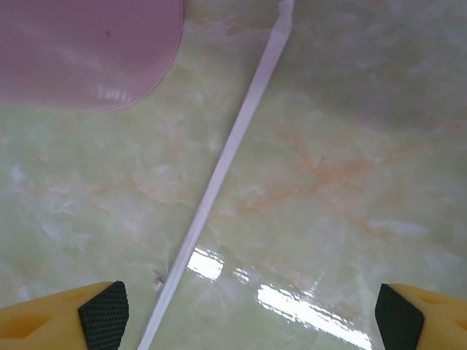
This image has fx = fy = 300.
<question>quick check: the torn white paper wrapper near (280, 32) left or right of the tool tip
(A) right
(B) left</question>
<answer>(A) right</answer>
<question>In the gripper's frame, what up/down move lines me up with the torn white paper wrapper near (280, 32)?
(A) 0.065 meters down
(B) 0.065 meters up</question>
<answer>(B) 0.065 meters up</answer>
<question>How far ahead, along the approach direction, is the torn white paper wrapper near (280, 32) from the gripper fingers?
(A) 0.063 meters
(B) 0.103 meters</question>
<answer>(B) 0.103 meters</answer>
